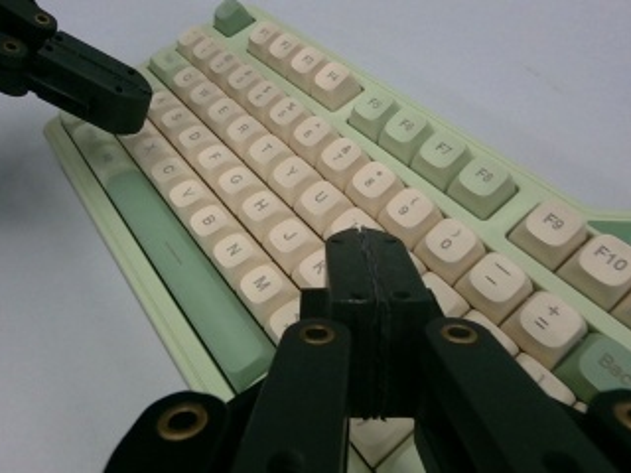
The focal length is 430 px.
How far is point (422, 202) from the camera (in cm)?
15.2
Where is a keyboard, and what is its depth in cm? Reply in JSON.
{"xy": [284, 152], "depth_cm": 18.2}
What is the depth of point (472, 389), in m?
0.055
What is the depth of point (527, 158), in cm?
20.1
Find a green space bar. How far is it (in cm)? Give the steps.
Position in the image: (237, 343)
Opposite edges: (167, 289), (207, 263)
Size in pixels = sqrt((207 - 167)**2 + (289 - 263)**2) = 48 px
True size ~ 1.7 cm
Depth = focal length * true size / size in pixels = 430 * 1.7 / 48 = 15.2 cm
